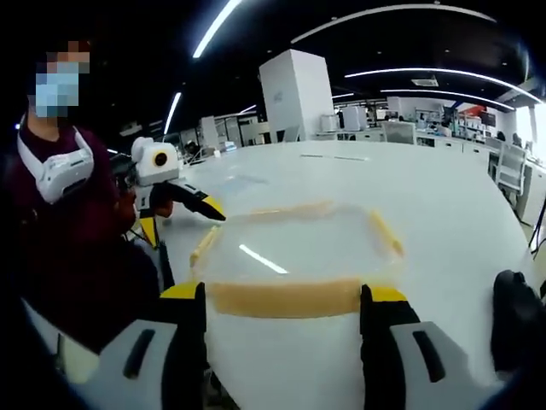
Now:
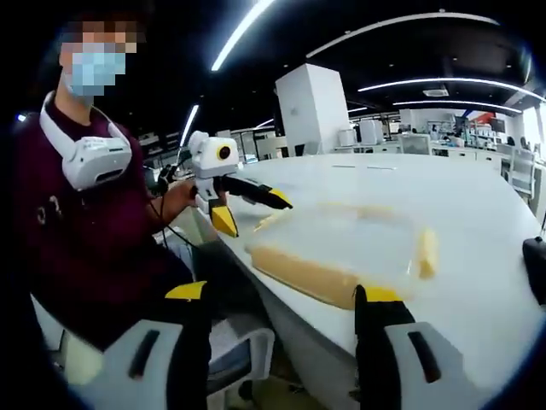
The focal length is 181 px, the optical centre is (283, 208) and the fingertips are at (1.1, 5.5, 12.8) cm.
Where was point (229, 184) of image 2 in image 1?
[167, 192]
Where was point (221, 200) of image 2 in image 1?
[154, 208]
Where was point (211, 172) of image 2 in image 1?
[149, 179]
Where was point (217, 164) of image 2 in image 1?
[155, 171]
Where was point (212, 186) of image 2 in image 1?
[148, 194]
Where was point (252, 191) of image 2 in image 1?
[190, 199]
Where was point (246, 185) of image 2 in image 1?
[184, 192]
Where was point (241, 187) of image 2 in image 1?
[180, 194]
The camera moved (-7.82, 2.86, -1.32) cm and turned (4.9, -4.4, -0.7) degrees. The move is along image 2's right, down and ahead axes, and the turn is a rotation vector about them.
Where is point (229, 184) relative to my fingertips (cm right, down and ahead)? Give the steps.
In image 1: (167, 192)
Lens distortion: too large to triangulate
Depth by eye ≈ 31.9 cm
Right of the camera ≈ -9.8 cm
Down from the camera ≈ -4.2 cm
From the fingertips = (right, down, depth) - fingertips = (-9.8, -4.2, 31.9) - (1.1, 5.5, 12.8) = (-10.9, -9.7, 19.1) cm
Would the fingertips close on that exact spot? no
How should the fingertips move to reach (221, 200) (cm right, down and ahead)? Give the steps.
In image 1: (154, 208)
Lens distortion: too large to triangulate
Depth by eye ≈ 25.9 cm
Right of the camera ≈ -9.3 cm
Down from the camera ≈ -1.1 cm
From the fingertips = (right, down, depth) - fingertips = (-9.3, -1.1, 25.9) - (1.1, 5.5, 12.8) = (-10.4, -6.6, 13.1) cm
Would the fingertips close on that exact spot? no
